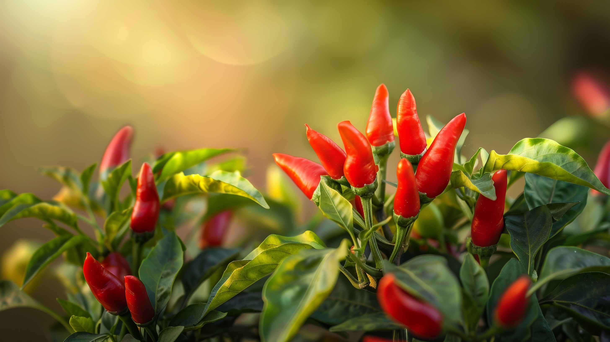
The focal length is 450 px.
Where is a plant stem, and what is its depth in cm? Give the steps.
Location: (369, 225)
Opposite edges: (364, 197), (379, 268)
Apparent span = sqrt((379 - 364)^2 + (268 - 197)^2) = 73 px
Physical span ≈ 3.4 cm
Distance from the camera = focal length * physical span / apparent span = 450 * 3.4 / 73 = 21.0 cm
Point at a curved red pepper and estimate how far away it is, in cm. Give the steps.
Location: (439, 159)
Opposite edges: (424, 193), (462, 113)
Apparent span = sqrt((462 - 424)^2 + (193 - 113)^2) = 89 px
Physical span ≈ 3.9 cm
Distance from the camera = focal length * physical span / apparent span = 450 * 3.9 / 89 = 19.7 cm
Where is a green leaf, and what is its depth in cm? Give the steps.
Location: (259, 264)
Opposite edges: (206, 305), (312, 231)
Apparent span = sqrt((312 - 206)^2 + (305 - 231)^2) = 129 px
Physical span ≈ 5.8 cm
Distance from the camera = focal length * physical span / apparent span = 450 * 5.8 / 129 = 20.2 cm
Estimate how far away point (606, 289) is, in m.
0.208
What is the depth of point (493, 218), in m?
0.212
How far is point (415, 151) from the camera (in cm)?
21.7
